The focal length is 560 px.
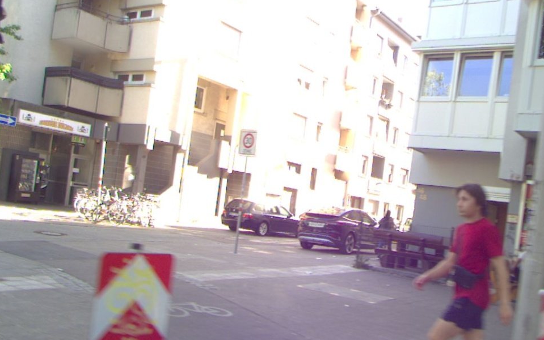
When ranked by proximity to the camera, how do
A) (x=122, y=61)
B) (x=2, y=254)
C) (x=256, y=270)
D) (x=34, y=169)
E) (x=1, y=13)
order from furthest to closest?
(x=122, y=61) → (x=34, y=169) → (x=256, y=270) → (x=2, y=254) → (x=1, y=13)

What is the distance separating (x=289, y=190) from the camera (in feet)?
106

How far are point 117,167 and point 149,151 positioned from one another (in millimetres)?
1761

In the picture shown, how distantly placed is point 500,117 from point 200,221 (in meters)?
15.8

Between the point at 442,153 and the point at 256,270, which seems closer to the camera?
the point at 256,270

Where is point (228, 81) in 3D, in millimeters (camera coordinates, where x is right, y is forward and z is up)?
(-2028, 27298, 4049)

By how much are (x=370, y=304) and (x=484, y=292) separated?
5.13 metres

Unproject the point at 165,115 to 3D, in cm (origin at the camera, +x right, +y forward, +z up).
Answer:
(-449, 2443, 218)

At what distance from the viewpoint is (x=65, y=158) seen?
82.0 ft

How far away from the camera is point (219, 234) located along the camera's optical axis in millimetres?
21728

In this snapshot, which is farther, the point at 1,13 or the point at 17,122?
the point at 17,122

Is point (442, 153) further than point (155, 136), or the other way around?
point (155, 136)

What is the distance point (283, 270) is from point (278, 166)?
1916cm

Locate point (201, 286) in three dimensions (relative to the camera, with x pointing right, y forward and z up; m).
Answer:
(-1.10, 8.76, -1.75)

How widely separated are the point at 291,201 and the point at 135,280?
79.7 feet

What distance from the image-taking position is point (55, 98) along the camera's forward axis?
78.0 ft

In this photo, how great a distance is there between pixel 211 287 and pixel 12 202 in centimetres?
1775

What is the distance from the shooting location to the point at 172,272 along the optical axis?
9987 mm

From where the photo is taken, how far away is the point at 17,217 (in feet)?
56.2

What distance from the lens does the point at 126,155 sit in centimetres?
2488

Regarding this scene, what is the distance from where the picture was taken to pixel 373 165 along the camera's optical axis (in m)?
42.1

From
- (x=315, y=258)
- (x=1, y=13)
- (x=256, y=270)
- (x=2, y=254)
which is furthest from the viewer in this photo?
(x=315, y=258)

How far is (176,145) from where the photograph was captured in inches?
999
